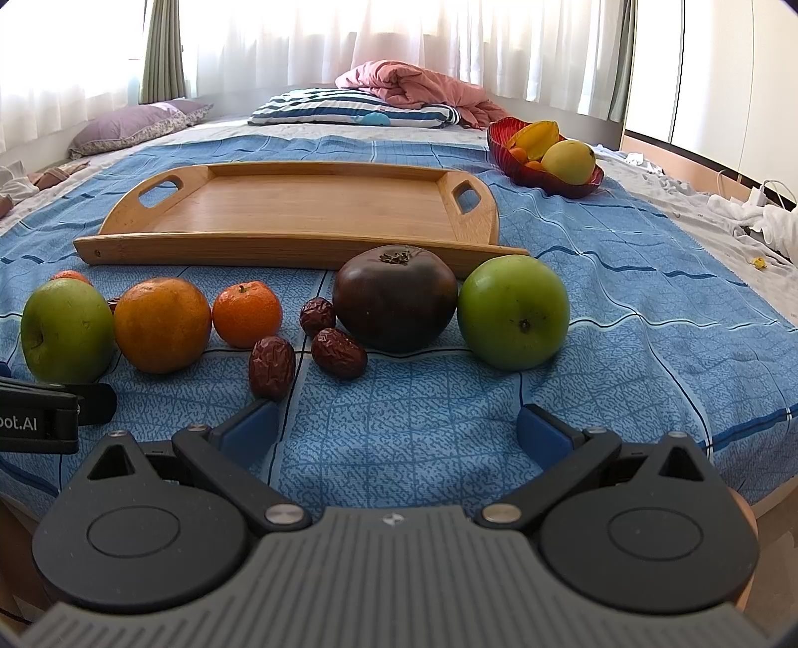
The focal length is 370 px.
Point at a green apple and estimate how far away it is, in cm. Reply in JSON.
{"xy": [514, 312], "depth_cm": 15.9}
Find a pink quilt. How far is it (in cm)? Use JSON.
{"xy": [414, 82], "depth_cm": 105.3}
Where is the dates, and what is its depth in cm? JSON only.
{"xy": [272, 367], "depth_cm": 15.3}
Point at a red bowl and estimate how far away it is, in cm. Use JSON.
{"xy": [544, 180], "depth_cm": 51.0}
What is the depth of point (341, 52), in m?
1.384
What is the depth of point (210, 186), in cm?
40.2
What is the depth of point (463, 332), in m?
0.179
